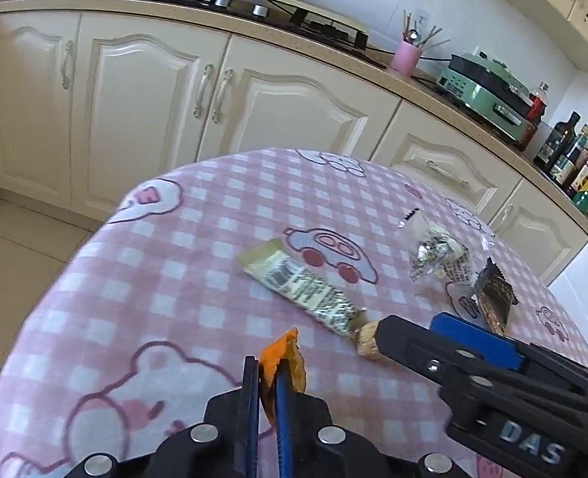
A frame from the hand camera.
- point x=342, y=402 distance from lens (mm): 151
- point x=255, y=203 depth from viewpoint (mm): 249
- Euclidean distance point x=22, y=395 to point x=255, y=203 (mm): 194
- straight-line distance point x=113, y=306 to point x=342, y=402 (mm): 119
- range to point x=22, y=395 (mm): 94
- distance point x=287, y=64 to point x=177, y=474 (mm): 789
